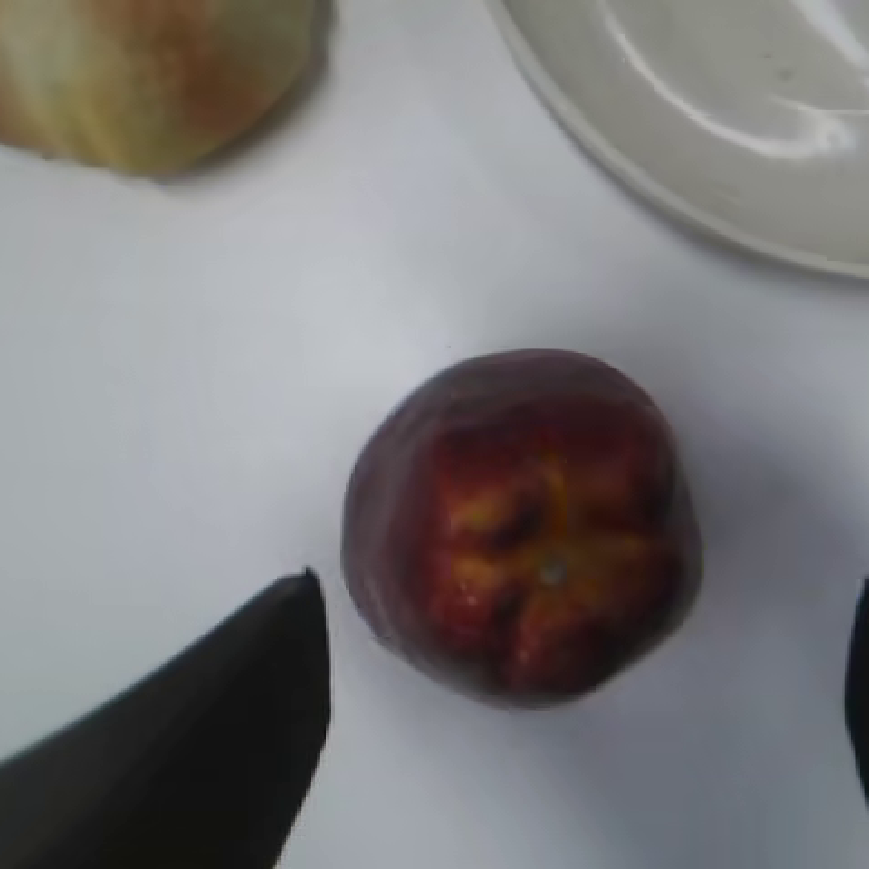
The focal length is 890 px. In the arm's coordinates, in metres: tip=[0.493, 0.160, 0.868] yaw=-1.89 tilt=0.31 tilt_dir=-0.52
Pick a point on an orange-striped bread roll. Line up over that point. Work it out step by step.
Orange-striped bread roll: at (151, 80)
Where the gripper would land: (576, 611)
Offset right in the picture ≈ -0.075 m
Offset up in the picture ≈ 0.087 m
Picture right, in the arm's axes = (cos(yaw), sin(yaw)) = (cos(-1.89), sin(-1.89)) = (-0.314, -0.949)
Picture up, in the arm's axes = (-sin(yaw), cos(yaw)) = (0.949, -0.314)
Move = offset right × picture right + offset up × picture up = -0.075 × (-0.314, -0.949) + 0.087 × (0.949, -0.314) = (0.106, 0.044) m
New position = tip + move = (0.493, 0.160) + (0.106, 0.044) = (0.599, 0.204) m
Distance to move = √(0.106² + 0.044²) = 0.115 m
Lined up before moving (within 0.02 m)? 0.115 ≥ 0.02, so no
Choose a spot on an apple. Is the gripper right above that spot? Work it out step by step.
Apple: at (520, 524)
Where the gripper would land: (576, 611)
Offset right in the picture ≈ -0.009 m
Offset up in the picture ≈ 0.013 m
Picture right, in the arm's axes = (cos(yaw), sin(yaw)) = (cos(-1.89), sin(-1.89)) = (-0.314, -0.949)
Picture up, in the arm's axes = (-sin(yaw), cos(yaw)) = (0.949, -0.314)
Move = offset right × picture right + offset up × picture up = -0.009 × (-0.314, -0.949) + 0.013 × (0.949, -0.314) = (0.015, 0.004) m
New position = tip + move = (0.493, 0.160) + (0.015, 0.004) = (0.508, 0.164) m
Distance to move = √(0.015² + 0.004²) = 0.016 m
Lined up (within 0.02 m)? 0.016 < 0.02, so yes
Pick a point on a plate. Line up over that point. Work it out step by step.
Plate: at (859, 234)
Where the gripper would land: (576, 611)
Offset right in the picture ≈ 0.068 m
Offset up in the picture ≈ 0.066 m
Picture right, in the arm's axes = (cos(yaw), sin(yaw)) = (cos(-1.89), sin(-1.89)) = (-0.314, -0.949)
Picture up, in the arm's axes = (-sin(yaw), cos(yaw)) = (0.949, -0.314)
Move = offset right × picture right + offset up × picture up = 0.068 × (-0.314, -0.949) + 0.066 × (0.949, -0.314) = (0.041, -0.085) m
New position = tip + move = (0.493, 0.160) + (0.041, -0.085) = (0.534, 0.075) m
Distance to move = √(0.041² + (-0.085)²) = 0.094 m
Lined up before moving (within 0.02 m)? 0.094 ≥ 0.02, so no
